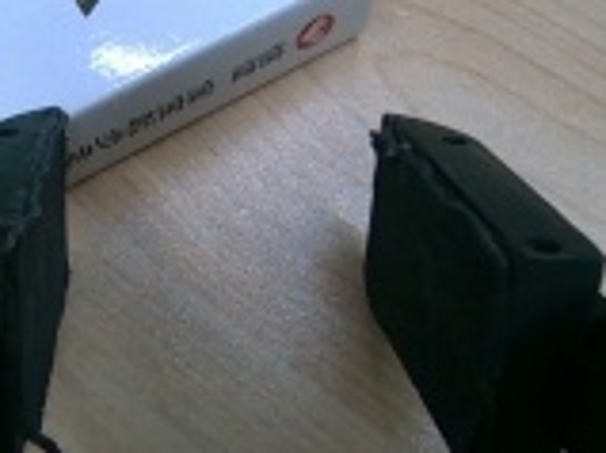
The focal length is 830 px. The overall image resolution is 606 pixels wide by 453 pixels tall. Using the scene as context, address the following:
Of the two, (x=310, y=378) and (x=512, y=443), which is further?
(x=310, y=378)

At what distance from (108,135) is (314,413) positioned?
44mm

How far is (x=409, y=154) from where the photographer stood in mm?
88

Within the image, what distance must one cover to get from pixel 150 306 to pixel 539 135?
0.200 ft

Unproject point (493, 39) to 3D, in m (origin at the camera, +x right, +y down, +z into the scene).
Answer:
(0.028, -0.029, 0.131)

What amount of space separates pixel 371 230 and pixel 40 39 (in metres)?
0.048

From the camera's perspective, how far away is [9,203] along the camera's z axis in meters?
0.070

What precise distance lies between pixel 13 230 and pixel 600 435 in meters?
0.050

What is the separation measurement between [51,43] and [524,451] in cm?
6.3

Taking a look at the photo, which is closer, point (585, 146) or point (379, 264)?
point (379, 264)

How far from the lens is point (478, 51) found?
0.427ft

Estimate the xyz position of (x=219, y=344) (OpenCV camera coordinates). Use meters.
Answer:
(-0.011, 0.015, 0.107)

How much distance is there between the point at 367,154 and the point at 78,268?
1.72 inches

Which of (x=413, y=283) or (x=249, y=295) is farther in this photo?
(x=249, y=295)

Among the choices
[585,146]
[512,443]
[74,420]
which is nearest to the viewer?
[512,443]

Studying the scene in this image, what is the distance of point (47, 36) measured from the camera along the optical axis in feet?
0.297

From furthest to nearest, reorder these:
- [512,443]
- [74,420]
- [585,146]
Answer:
[585,146] > [74,420] > [512,443]

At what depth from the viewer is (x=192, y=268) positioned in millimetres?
110

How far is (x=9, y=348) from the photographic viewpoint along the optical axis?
0.067m

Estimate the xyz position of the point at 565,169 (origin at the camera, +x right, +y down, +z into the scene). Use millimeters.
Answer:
(36, -8, 124)

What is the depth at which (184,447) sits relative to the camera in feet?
0.332

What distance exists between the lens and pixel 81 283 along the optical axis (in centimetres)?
10.7

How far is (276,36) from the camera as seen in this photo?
0.114 metres
